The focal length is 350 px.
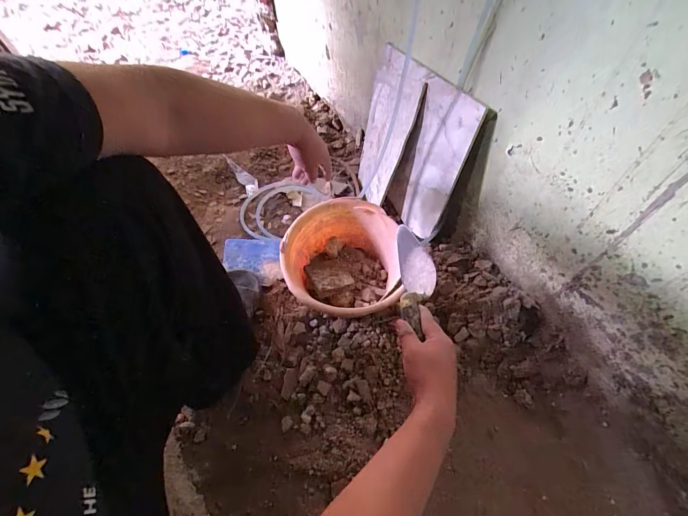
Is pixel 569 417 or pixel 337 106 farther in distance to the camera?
pixel 337 106

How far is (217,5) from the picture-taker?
1.623m

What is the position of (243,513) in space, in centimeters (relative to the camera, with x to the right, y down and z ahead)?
(-17.9, 45.8, 62.4)

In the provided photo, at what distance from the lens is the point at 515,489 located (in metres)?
0.636

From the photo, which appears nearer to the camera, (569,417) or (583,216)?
(583,216)

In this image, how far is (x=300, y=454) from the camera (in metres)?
0.676

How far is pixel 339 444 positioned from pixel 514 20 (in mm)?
758

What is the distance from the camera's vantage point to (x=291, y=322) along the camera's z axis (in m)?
0.765

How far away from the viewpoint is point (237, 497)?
63.5 centimetres

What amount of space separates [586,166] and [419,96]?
34.4cm

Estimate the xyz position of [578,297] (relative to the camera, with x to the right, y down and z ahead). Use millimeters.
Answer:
(429, 72, 637)

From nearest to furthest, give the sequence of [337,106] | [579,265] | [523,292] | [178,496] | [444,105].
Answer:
1. [178,496]
2. [579,265]
3. [444,105]
4. [523,292]
5. [337,106]

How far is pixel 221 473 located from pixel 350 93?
101.4 centimetres

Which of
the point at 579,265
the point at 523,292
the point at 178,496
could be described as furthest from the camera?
the point at 523,292

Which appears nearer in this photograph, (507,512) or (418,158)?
(507,512)

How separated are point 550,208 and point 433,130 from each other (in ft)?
0.895

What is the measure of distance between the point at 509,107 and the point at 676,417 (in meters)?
0.581

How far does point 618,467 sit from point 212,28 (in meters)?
2.059

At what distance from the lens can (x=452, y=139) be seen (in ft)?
2.249

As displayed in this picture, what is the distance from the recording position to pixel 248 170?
1042mm

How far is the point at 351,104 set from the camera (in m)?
1.092

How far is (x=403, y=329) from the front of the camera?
1.654 feet

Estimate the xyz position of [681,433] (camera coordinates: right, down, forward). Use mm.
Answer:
(558, 291, 576)
